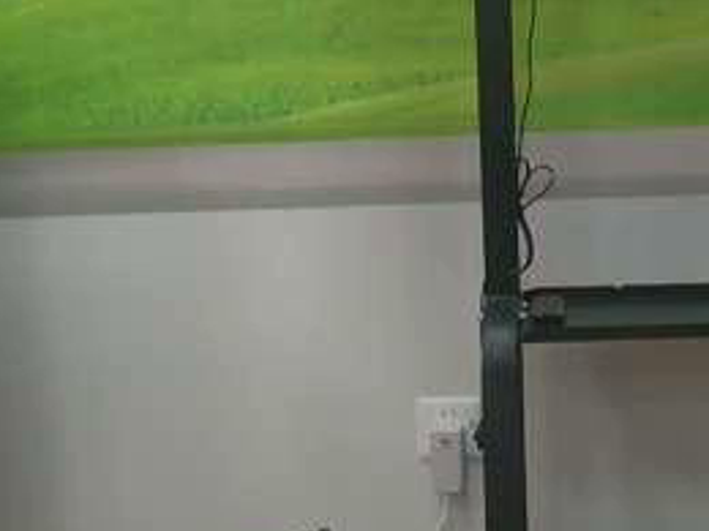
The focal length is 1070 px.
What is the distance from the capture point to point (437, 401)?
55.86 inches

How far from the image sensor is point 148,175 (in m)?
1.463

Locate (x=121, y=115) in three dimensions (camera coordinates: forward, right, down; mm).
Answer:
(1460, -295, -193)

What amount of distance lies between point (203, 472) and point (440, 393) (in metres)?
0.350

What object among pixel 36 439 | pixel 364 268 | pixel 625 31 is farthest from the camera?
pixel 36 439

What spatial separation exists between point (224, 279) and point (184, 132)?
198 millimetres

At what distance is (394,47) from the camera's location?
137.1 cm

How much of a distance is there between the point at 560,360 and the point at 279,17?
567 millimetres

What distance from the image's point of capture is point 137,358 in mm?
1505

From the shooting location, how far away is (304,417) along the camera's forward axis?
57.77 inches

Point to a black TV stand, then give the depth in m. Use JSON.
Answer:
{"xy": [505, 328], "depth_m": 1.147}

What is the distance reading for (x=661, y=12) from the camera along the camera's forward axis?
129.3 centimetres

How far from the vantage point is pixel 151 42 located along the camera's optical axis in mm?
1437

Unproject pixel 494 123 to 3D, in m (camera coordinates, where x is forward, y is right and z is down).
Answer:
(1.217, 0.161, -0.161)

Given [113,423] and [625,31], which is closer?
[625,31]

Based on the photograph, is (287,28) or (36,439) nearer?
(287,28)

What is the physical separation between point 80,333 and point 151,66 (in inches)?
14.66

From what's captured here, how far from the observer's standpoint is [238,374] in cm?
147.8
